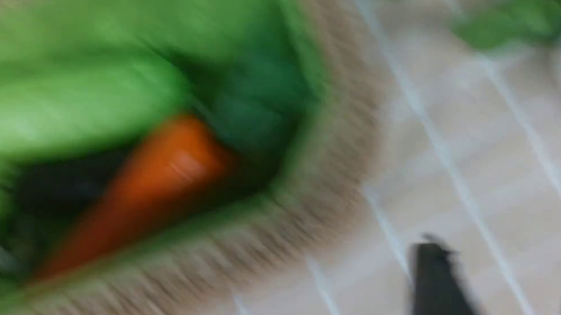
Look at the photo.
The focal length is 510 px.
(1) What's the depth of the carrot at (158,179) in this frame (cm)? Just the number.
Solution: 25.0
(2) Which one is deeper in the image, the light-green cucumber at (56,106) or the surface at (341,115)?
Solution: light-green cucumber at (56,106)
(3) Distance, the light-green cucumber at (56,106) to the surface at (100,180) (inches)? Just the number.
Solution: 1.7
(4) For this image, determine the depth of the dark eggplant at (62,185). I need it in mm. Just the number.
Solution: 278
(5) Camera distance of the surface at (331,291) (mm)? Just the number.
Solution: 303
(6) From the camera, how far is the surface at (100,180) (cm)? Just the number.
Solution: 27.2
